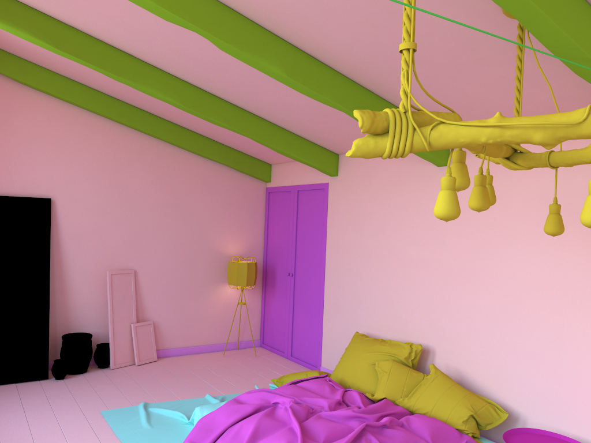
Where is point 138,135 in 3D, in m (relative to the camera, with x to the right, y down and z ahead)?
(-2.19, -1.27, 7.12)

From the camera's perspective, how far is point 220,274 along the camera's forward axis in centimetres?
786

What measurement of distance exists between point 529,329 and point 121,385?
4.54 meters

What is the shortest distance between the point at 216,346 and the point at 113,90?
397 centimetres

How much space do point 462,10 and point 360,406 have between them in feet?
10.9

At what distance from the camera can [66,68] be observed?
20.2ft

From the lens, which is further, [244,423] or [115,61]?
[115,61]

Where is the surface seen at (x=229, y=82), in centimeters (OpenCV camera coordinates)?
(-68, -149, 525)

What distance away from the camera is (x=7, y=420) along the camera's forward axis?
4923mm

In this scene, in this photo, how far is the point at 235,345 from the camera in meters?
8.01

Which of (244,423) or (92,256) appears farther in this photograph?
(92,256)

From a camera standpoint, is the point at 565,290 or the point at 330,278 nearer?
the point at 565,290

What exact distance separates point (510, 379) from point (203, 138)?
5147 millimetres

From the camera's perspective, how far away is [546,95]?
386 cm

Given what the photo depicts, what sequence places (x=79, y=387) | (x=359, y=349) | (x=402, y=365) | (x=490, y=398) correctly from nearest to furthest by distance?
(x=490, y=398), (x=402, y=365), (x=359, y=349), (x=79, y=387)

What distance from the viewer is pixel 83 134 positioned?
6733 mm

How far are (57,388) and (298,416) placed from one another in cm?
321

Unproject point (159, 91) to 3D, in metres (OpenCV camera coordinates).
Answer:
(-1.44, -1.43, 5.38)

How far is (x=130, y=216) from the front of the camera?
23.3 ft

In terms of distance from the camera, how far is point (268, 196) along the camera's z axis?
8.20 metres

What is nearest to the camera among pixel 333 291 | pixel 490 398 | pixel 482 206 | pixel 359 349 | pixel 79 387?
pixel 482 206

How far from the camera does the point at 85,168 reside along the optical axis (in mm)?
6757

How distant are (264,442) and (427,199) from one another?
116 inches
